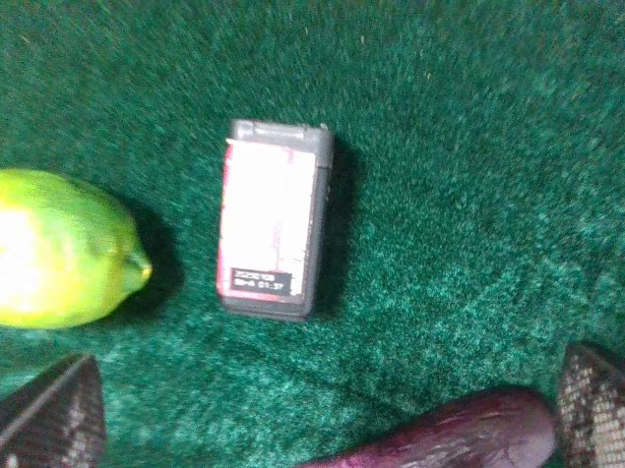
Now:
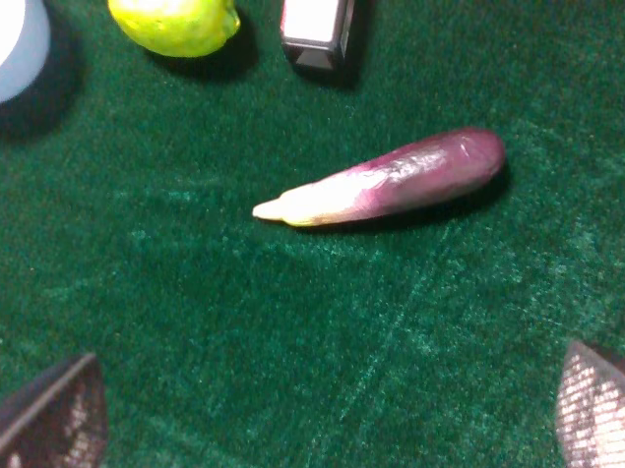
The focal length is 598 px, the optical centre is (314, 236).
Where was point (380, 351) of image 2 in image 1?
out of view
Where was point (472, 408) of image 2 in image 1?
out of view
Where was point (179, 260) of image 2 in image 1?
out of view
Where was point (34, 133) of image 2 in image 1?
out of view
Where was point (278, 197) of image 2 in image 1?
out of view
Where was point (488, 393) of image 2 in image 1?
out of view
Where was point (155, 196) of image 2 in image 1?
out of view
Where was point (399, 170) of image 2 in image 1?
out of view
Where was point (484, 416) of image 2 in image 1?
out of view
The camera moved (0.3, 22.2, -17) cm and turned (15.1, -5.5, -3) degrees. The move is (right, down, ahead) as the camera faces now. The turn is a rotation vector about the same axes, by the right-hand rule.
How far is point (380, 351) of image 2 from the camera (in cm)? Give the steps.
Match in image 1: out of view, so can't triangulate
Depth: about 42.4 cm
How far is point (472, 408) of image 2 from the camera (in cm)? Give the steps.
Match in image 1: out of view, so can't triangulate
Depth: about 41.9 cm
